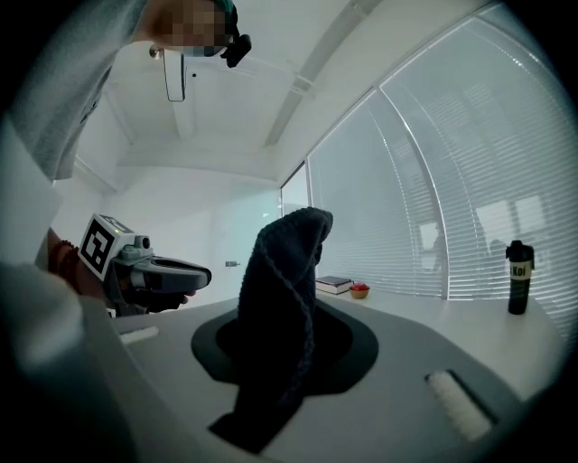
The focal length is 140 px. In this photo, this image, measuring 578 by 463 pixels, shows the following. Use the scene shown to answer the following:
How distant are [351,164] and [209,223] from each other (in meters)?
1.983

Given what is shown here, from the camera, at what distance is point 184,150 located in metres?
1.887

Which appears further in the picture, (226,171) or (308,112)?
(226,171)

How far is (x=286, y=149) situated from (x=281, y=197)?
846 millimetres

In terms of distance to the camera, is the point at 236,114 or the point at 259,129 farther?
the point at 259,129

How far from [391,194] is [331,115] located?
3.613 feet

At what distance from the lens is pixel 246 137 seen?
7.518 feet

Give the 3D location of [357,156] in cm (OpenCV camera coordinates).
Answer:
(52.0, -55.2, 95.7)

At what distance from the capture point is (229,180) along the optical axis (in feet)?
6.994

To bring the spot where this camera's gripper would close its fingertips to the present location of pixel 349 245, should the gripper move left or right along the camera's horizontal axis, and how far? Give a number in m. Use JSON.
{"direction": "right", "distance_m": 0.457}

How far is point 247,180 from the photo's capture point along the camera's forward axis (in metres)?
2.255

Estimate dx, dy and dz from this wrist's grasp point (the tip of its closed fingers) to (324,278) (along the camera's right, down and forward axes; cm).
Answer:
(25.0, 32.8, 84.9)

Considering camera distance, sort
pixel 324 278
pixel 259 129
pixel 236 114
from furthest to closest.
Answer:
pixel 259 129 → pixel 236 114 → pixel 324 278

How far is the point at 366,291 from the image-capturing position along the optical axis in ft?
1.992

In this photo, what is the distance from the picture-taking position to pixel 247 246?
6.633 feet

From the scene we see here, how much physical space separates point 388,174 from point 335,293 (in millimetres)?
806

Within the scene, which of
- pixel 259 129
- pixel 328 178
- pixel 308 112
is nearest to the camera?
pixel 328 178

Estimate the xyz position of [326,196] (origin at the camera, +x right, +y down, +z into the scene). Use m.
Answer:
(0.338, -0.289, 1.289)

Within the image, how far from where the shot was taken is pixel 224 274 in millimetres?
1788

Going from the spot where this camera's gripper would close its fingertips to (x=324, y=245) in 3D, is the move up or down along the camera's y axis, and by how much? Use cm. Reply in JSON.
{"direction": "down", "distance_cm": 13.1}

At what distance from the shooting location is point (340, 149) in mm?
1126

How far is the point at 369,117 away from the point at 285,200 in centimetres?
171.4

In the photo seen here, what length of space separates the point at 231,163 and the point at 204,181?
59.0 cm

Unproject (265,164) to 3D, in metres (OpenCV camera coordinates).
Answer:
(-0.498, -1.205, 2.486)

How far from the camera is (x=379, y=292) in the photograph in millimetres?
688

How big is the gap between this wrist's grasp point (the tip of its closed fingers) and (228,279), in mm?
2042
